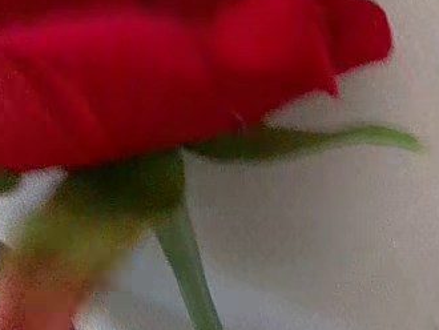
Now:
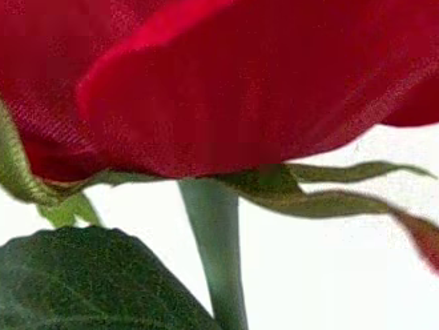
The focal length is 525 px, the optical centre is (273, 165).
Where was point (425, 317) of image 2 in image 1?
out of view
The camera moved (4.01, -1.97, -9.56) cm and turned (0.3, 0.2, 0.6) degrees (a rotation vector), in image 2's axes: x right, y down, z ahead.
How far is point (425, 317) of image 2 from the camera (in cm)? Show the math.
Match in image 1: out of view, so can't triangulate
Estimated depth ≈ 20.1 cm
